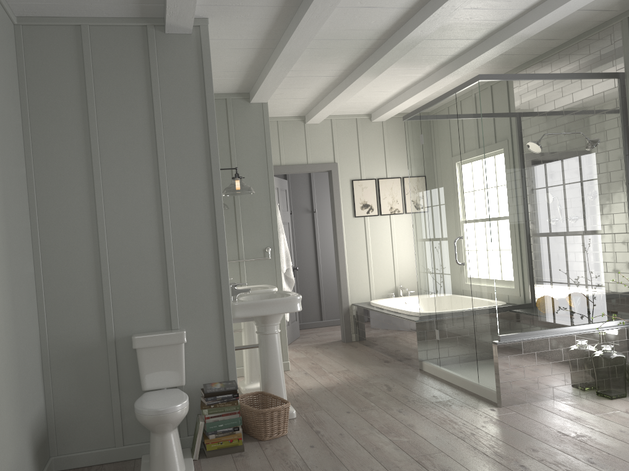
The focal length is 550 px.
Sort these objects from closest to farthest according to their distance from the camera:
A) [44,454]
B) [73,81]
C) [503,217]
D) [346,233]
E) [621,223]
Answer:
[44,454] < [73,81] < [503,217] < [621,223] < [346,233]

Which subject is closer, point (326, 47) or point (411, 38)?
point (411, 38)

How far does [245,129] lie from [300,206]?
2.67 meters

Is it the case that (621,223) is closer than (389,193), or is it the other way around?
(621,223)

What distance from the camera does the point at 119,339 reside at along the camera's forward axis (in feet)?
11.0

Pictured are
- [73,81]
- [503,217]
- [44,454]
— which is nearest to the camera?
[44,454]

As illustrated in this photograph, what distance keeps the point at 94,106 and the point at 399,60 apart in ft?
8.85

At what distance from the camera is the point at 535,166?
13.5ft

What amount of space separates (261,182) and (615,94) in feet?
10.0

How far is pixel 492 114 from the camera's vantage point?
402 cm

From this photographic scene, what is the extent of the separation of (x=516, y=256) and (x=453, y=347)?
1.01 metres

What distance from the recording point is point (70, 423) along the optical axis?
3.25 meters

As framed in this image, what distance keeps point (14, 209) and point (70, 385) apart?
114 centimetres

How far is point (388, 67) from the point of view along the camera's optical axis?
468 cm

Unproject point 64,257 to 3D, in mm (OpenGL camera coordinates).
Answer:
(-1537, -135, -3267)

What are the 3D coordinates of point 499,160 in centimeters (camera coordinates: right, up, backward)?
(132, 54, -403)

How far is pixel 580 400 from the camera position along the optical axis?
13.0ft

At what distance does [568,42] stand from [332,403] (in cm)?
358

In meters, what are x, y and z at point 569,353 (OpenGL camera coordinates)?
(1.84, -0.86, -4.09)

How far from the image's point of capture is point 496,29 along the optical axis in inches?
170

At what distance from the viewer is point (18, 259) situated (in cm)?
286

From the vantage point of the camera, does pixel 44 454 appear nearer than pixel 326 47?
Yes

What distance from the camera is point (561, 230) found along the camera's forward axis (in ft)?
13.6
